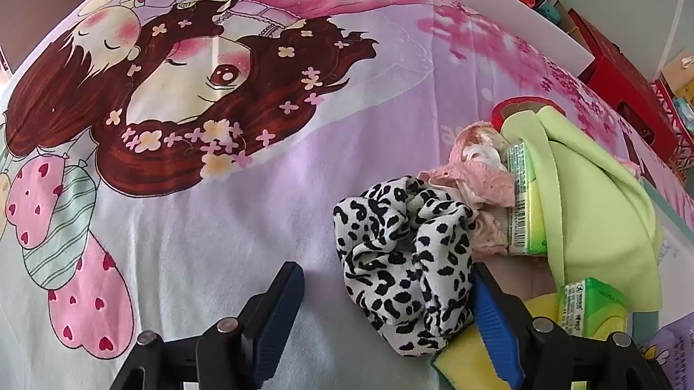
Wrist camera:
- Placing a thin print of this photo face up on a lightbox and looking down, which side would the green cloth seen at (599, 217) appear on: right or left?
= right
- Suppose the lens faces north horizontally: is the green cloth seen at (599, 217) more to the east or west of the image centre?
= east
